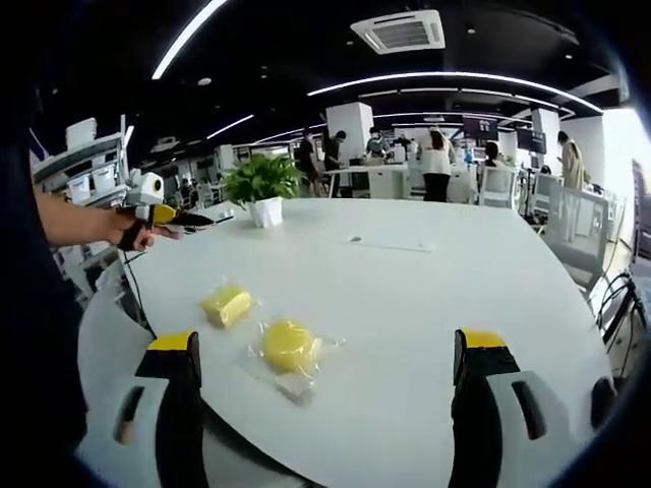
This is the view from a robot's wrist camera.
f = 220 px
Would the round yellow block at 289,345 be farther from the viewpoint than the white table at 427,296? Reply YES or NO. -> NO
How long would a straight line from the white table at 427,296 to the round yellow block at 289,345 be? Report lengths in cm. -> About 27.3 cm
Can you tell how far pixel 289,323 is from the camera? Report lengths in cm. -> About 30.5 cm
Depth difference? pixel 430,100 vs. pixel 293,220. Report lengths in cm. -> About 344.6 cm
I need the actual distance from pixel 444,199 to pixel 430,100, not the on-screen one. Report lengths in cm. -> About 412.5 cm
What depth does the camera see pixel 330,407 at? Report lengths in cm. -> About 20.6 cm
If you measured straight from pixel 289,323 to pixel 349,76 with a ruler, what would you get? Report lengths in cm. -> About 430.5 cm
